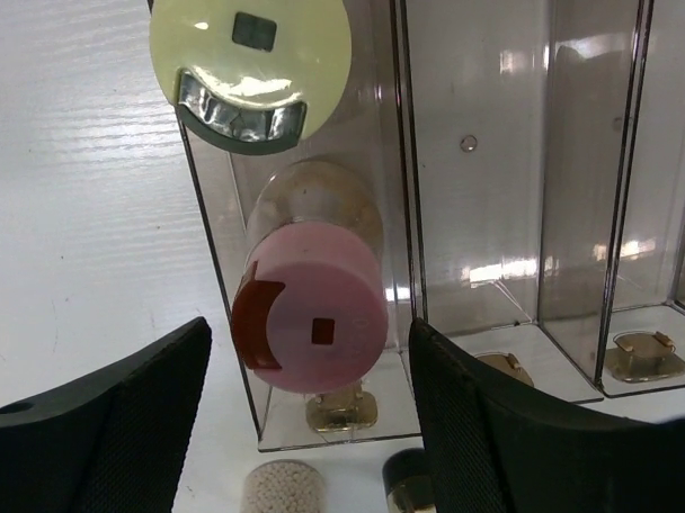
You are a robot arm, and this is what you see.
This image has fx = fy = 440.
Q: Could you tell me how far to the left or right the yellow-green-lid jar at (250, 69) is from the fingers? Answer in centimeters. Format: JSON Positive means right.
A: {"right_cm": -1.1}
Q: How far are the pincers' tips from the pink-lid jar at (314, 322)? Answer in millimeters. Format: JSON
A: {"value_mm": 21}
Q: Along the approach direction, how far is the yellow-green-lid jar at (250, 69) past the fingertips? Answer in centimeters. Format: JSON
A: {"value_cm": 2.0}
